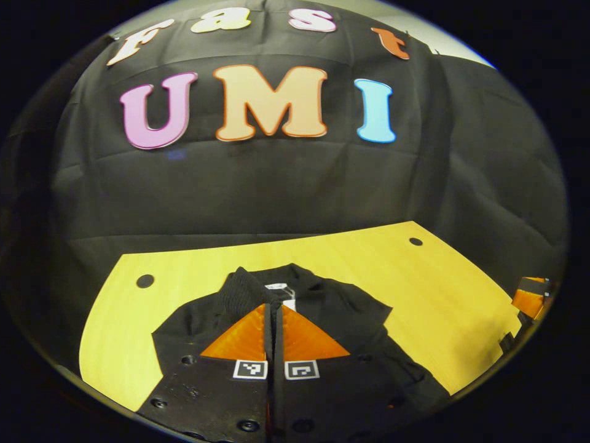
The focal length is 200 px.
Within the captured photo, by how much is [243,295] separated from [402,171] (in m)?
0.713

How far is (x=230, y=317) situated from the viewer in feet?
0.903

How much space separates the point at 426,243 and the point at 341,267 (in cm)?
36.4

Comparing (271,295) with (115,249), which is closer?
(271,295)

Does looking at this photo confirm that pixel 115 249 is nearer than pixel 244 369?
No

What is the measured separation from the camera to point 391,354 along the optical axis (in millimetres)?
204

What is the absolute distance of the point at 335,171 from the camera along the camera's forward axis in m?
0.596

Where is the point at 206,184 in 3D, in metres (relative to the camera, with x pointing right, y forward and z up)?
(-0.267, 0.536, 0.130)

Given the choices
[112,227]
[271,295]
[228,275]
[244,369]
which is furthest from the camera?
[112,227]

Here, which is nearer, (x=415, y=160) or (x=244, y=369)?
(x=244, y=369)

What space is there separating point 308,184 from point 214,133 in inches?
13.40

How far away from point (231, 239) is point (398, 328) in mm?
577

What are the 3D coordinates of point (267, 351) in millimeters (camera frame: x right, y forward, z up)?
(-12, 80, -77)

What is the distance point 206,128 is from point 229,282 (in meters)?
0.471

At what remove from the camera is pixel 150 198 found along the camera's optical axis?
0.512 m

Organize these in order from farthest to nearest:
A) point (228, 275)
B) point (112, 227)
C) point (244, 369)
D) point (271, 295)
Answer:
point (112, 227) → point (228, 275) → point (271, 295) → point (244, 369)

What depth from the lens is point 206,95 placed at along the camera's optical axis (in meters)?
0.405

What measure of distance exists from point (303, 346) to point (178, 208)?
616 mm

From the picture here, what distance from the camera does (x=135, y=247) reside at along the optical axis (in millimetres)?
552

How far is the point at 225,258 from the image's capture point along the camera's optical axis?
460 mm

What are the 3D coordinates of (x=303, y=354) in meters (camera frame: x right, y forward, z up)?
(0.007, 0.078, -0.078)

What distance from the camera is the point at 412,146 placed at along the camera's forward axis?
60.1 cm

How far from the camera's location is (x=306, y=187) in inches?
23.89
